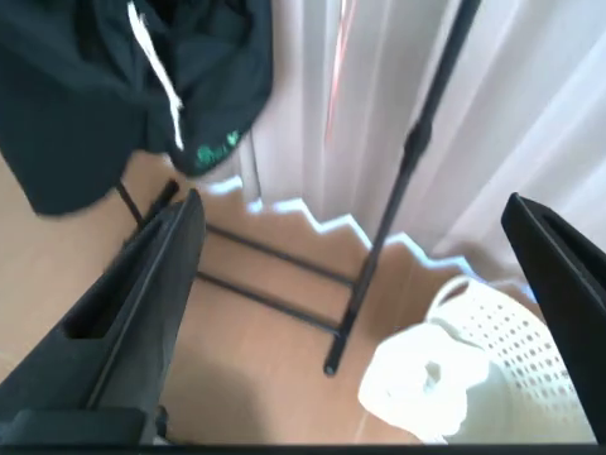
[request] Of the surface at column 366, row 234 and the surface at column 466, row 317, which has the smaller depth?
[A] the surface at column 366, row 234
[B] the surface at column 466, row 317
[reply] B
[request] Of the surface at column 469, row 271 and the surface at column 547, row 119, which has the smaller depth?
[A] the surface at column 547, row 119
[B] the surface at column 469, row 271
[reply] A
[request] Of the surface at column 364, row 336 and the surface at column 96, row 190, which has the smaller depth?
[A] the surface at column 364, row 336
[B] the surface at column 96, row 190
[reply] B
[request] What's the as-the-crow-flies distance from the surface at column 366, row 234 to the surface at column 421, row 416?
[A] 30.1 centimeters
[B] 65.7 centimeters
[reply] B
